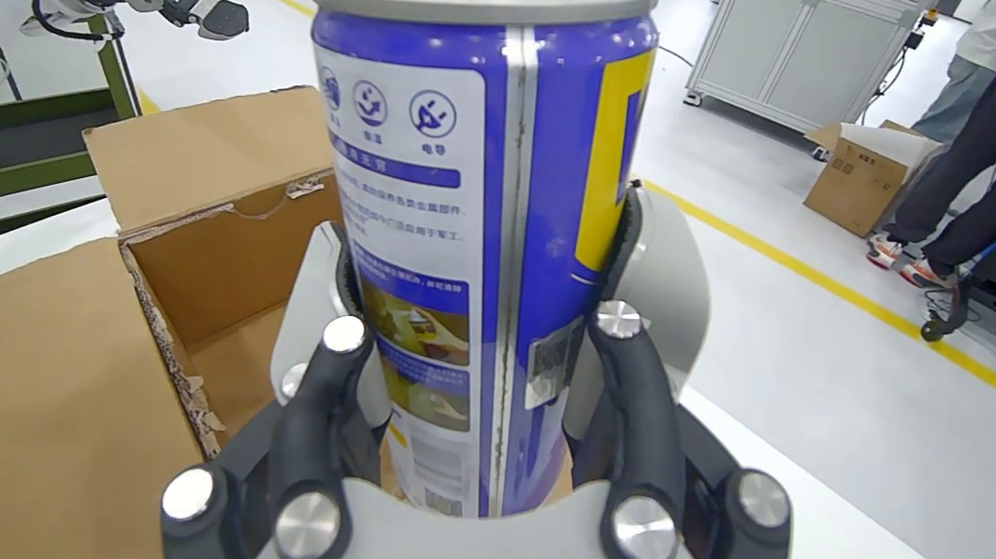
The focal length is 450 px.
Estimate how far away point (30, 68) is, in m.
1.393
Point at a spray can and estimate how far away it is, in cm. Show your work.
Position in the image: (488, 195)
Edge pixels: (329, 131), (638, 131)
Size in pixels = 638 - 329 = 309 px
Actual size: about 5.6 cm
Distance from the camera = focal length * actual size / size in pixels = 450 * 5.6 / 309 = 8.2 cm
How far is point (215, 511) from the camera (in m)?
0.066
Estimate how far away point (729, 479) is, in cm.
7.0
